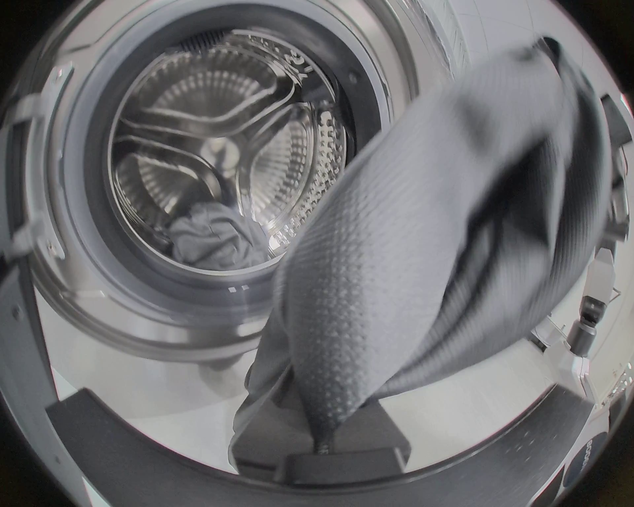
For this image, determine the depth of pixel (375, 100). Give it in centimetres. 13.9 cm
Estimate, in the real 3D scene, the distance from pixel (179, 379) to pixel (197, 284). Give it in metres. 0.153 m
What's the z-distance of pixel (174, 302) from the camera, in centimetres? 13.6 cm
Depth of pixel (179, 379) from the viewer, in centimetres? 16.9 cm
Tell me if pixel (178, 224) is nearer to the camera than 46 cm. yes
